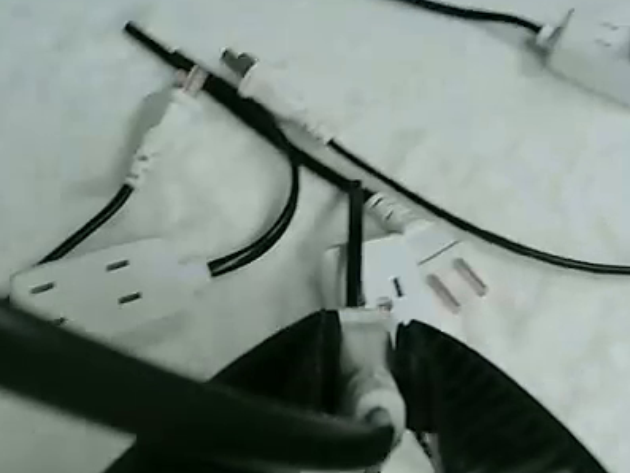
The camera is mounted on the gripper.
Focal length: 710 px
From where this photo was taken, how far away is the white socket located at 122,283? Use a full sentence.

The distance between the camera and the white socket located at 122,283 comes out to 246 mm.

Which is more close to camera, the point at 284,323 or the white plug located at 367,383? Use a full sentence.

Comparing the point at 284,323 with the white plug located at 367,383, the nearer to the camera is the white plug located at 367,383.

Compute the depth of the point at 349,140 in camera coordinates. Use a full sentence.

The point at 349,140 has a depth from the camera of 282 mm.

How far off is the point at 559,24 from whoever took this picture? Use a full sentence.

The z-distance from the camera to the point at 559,24 is 298 mm.

Now determine: the point at 448,105 or the point at 386,297, which is farther from the camera? Use a full sentence.

Of the pair the point at 448,105 and the point at 386,297, the one farther out is the point at 448,105.

The point at 503,294: more than 410 mm from the lens or not? Reply YES or NO.

NO

